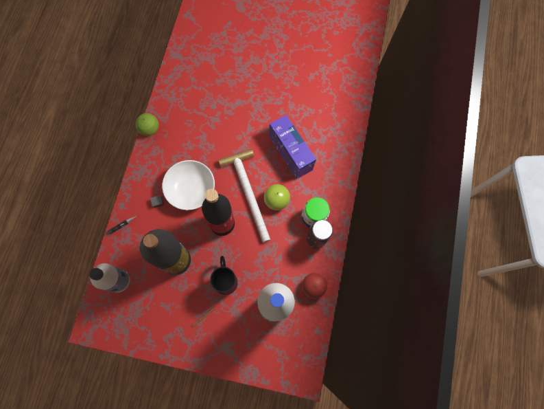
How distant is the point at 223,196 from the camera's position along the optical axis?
44.04 inches

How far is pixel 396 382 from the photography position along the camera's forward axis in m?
0.898

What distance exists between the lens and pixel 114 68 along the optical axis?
2.263 m

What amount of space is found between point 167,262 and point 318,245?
16.92 inches

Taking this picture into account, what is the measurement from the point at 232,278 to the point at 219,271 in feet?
0.205

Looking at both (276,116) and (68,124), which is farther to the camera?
(68,124)

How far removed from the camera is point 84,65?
226.3 cm

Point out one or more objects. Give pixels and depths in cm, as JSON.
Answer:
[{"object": "bowl", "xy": [187, 184], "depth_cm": 132.8}, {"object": "bottle", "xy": [276, 302], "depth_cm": 94.0}, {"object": "jar", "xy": [315, 211], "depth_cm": 121.7}]

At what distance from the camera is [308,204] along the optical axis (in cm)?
122.2

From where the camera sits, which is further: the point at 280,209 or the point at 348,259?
the point at 348,259

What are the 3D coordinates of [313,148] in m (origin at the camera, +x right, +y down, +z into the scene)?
(0.134, -0.180, 1.375)

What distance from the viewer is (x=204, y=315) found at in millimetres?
1225

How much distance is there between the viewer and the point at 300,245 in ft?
4.233

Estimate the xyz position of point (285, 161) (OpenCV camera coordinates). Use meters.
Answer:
(0.044, -0.134, 1.356)

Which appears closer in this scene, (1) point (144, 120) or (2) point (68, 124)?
(1) point (144, 120)

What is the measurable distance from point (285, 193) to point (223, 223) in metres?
0.220

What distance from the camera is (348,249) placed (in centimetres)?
188.2

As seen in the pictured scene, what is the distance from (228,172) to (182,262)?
33.4 cm
